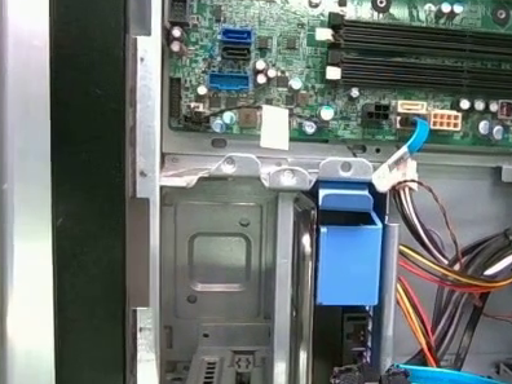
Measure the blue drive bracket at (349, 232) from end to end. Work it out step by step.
Actual span ≈ 4.0 cm
Edges: (348, 305), (351, 182)
Apparent span = √((351 − 348)² + (305 − 182)²) = 123 px
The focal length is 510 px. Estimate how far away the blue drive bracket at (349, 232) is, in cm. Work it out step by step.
Distance = focal length × actual span / apparent span = 510 × 4.0 / 123 = 16.6 cm
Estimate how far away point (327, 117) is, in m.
0.295
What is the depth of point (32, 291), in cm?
30.3
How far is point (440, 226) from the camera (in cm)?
33.1
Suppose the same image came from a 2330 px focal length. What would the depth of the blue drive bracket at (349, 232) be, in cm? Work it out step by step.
Distance = focal length × actual span / apparent span = 2330 × 4.0 / 123 = 75.8 cm
